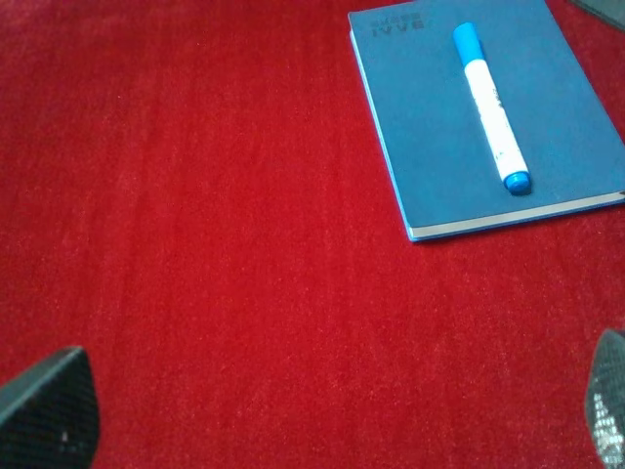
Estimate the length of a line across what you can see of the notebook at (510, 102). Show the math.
Physical span ≈ 15.3 cm
Endpoints: (377, 129), (591, 87)
Span in pixels = √((591 − 377)² + (129 − 87)²) = 218 px
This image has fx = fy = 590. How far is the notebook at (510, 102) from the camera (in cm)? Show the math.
Depth = focal length × physical span / span in pixels = 590 × 15.3 / 218 = 41.4 cm
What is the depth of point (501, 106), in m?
0.403
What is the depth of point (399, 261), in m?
0.381
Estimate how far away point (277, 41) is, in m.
0.486
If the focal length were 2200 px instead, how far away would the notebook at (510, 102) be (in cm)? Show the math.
Depth = focal length × physical span / span in pixels = 2200 × 15.3 / 218 = 154.4 cm
